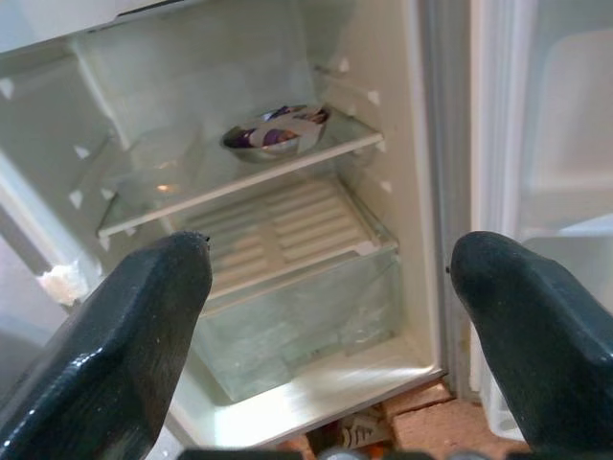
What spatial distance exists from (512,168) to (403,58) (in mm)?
168

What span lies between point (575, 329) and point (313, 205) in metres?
0.639

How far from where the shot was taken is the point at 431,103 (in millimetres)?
385

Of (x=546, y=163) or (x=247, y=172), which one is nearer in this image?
(x=546, y=163)

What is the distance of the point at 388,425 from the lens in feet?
2.267

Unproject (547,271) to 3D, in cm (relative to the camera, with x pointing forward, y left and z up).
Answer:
(7.3, -4.5, -0.8)

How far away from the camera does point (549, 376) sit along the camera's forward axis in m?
0.067

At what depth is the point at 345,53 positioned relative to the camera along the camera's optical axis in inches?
20.51

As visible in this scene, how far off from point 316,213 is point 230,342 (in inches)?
10.03

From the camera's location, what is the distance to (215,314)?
0.573 metres

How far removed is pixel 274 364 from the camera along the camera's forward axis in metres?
0.678

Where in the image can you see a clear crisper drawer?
[288,316]

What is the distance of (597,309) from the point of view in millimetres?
64

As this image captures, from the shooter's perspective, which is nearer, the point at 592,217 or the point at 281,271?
the point at 592,217

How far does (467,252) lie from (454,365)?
1.868 feet

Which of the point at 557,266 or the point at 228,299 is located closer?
the point at 557,266

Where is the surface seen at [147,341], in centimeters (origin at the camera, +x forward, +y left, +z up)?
(6.6, 2.7, -1.9)

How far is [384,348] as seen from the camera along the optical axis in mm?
709
